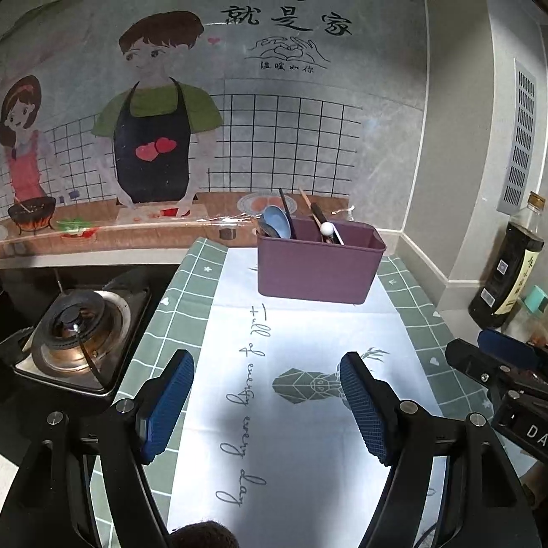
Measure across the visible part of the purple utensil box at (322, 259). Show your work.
Real size: about 18.0 cm
Edges: (257, 254), (378, 265)
Apparent size = sqrt((378 - 257)^2 + (265 - 254)^2) = 121 px
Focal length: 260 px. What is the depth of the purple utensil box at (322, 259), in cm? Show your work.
Depth = focal length * real size / apparent size = 260 * 18.0 / 121 = 38.7 cm
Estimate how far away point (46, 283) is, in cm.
40.6
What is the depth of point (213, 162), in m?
0.443
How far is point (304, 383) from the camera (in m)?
0.287
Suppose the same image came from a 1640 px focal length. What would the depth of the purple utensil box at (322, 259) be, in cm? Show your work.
Depth = focal length * real size / apparent size = 1640 * 18.0 / 121 = 244.0 cm
